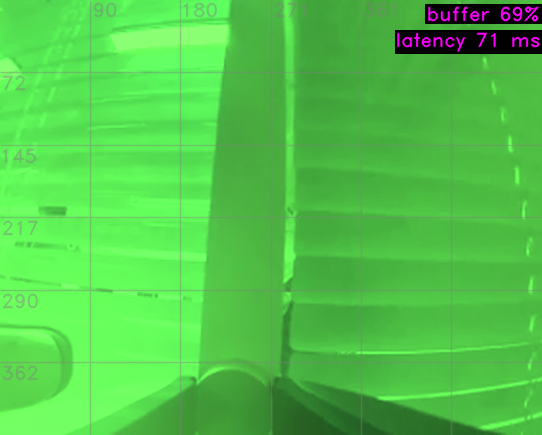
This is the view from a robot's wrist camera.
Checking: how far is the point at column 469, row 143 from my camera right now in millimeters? 174 millimetres.
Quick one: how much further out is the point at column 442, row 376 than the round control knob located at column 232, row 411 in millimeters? 43 millimetres.
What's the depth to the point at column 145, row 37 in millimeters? 196 millimetres.
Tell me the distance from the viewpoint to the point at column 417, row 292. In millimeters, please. 147 millimetres.
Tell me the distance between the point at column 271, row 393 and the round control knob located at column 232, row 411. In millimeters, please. 16 millimetres.
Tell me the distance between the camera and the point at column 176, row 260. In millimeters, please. 151 millimetres.
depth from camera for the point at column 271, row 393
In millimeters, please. 94 millimetres.
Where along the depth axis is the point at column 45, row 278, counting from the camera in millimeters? 144 millimetres.
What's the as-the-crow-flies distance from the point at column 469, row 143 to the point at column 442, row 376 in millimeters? 142 millimetres.
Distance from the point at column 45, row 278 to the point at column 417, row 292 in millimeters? 215 millimetres.
